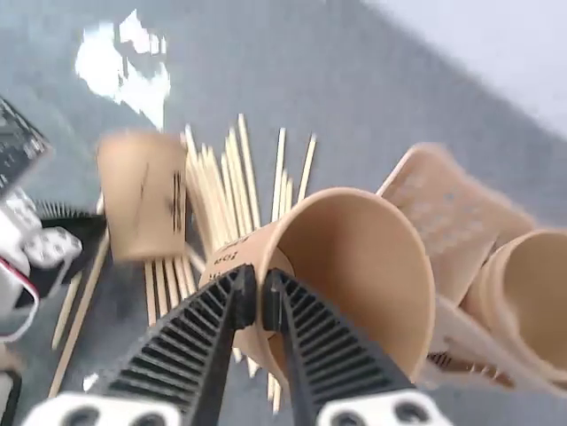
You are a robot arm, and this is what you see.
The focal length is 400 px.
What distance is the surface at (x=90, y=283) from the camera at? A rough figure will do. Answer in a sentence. The camera is 332 millimeters from the surface at (x=90, y=283).
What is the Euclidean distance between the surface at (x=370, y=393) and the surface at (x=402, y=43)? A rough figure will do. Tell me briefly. Roughly 462 millimeters.
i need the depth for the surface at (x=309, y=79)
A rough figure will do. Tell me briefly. Estimated at 429 millimeters.
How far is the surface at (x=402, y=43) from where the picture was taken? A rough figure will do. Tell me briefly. Around 465 millimeters.
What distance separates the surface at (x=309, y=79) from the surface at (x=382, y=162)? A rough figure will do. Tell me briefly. approx 120 millimeters
